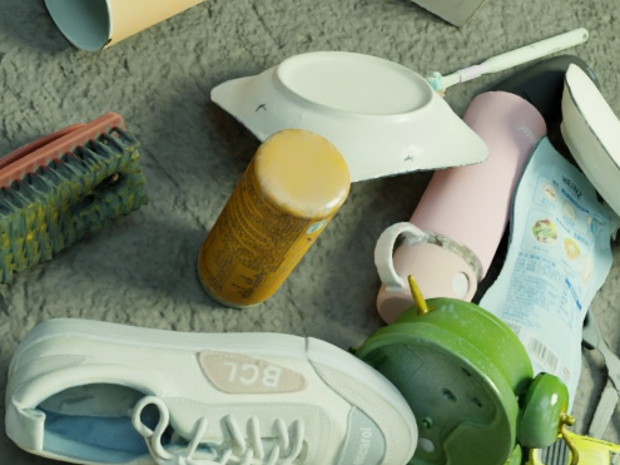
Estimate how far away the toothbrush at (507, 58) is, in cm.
95.3
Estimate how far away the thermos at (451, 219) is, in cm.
82.5
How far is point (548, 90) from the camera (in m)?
0.936
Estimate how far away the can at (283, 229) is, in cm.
71.1
